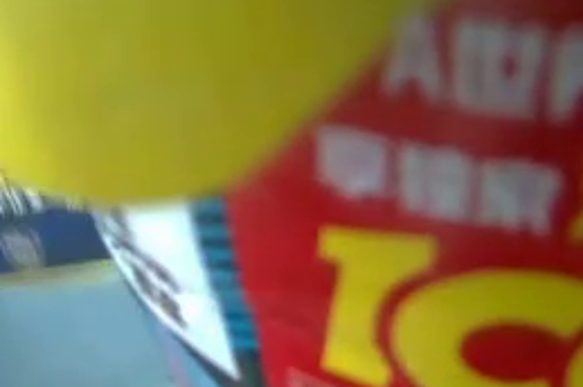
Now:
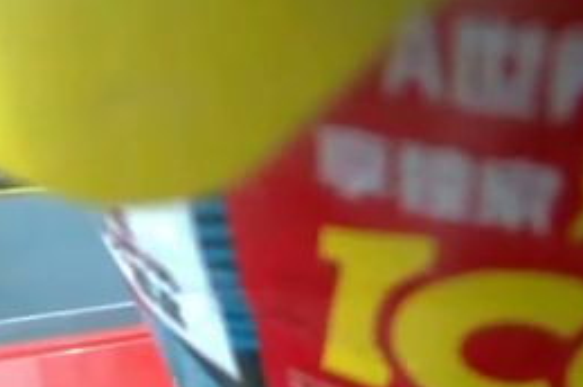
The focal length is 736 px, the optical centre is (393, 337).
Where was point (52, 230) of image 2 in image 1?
[92, 317]
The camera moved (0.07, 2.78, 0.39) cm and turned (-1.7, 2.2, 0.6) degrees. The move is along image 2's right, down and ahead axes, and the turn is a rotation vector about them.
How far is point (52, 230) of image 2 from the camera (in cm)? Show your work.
Match in image 1: (92, 317)
Lens distortion: small
Without the rotation = (92, 317) rotated by (1.7, -2.2, -0.6) degrees = (58, 298)
Parallax in y = 298 − 230 = 68 px
Pixels from centre = 298 − 337 = -39 px
Depth = (focal length × move down − pixels from centre × move ahead) / parallax = (736 × 2.78 − (-39) × 0.39) / 68 = (2046.08 − (-15.21)) / 68 = 2061.29 / 68 = 30.3 cm
